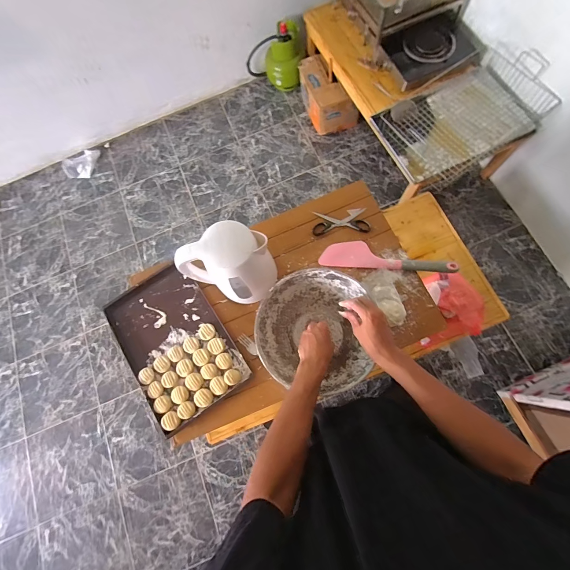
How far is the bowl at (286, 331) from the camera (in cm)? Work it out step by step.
Endpoints: (319, 267), (319, 400)
Physical size ≈ 30.3 cm
Apparent size = 400 − 267 = 133 px
Focal length ≈ 290 px
Distance = focal length × physical size / apparent size = 290 × 30.3 / 133 = 66.1 cm
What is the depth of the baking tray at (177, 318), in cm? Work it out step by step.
Endpoints: (132, 287), (209, 409)
Physical size ≈ 35.9 cm
Apparent size = √((209 − 132)² + (409 − 287)²) = 144 px
Distance = focal length × physical size / apparent size = 290 × 35.9 / 144 = 72.3 cm
